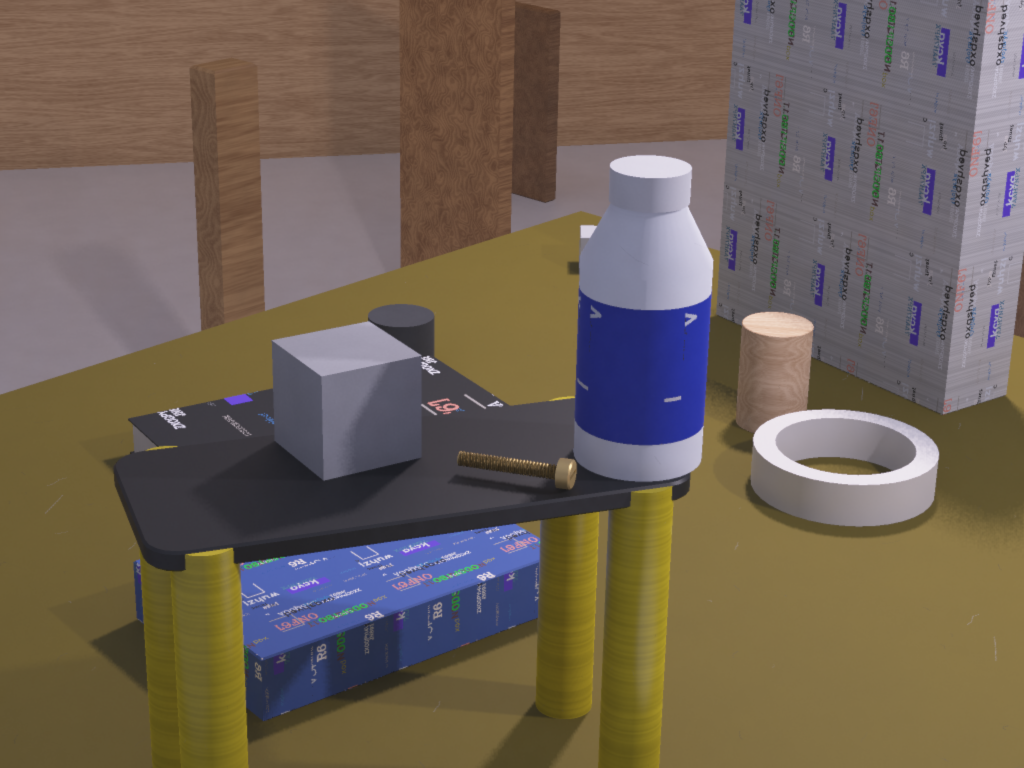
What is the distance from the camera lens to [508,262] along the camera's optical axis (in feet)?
4.646

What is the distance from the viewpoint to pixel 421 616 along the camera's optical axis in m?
0.885

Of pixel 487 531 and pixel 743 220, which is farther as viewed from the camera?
pixel 743 220

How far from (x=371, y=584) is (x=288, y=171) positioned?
360.6 cm

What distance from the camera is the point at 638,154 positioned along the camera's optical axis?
15.133 feet

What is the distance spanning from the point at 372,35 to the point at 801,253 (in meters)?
3.341

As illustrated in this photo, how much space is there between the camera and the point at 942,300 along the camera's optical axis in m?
1.151

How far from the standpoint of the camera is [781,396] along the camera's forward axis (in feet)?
3.701

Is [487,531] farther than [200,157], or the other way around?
[200,157]

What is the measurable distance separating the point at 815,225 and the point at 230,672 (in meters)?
0.629

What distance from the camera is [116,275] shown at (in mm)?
3759

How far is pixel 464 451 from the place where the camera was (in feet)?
2.445

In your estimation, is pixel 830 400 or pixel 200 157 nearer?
pixel 830 400

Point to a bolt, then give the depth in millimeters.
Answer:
[523, 467], 737 millimeters

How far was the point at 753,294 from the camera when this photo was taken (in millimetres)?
1287

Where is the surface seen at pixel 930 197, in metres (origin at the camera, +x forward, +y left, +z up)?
(1.141, -0.243, 0.108)

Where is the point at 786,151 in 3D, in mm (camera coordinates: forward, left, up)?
(1232, -172, 146)

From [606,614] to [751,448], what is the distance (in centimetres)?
37.3
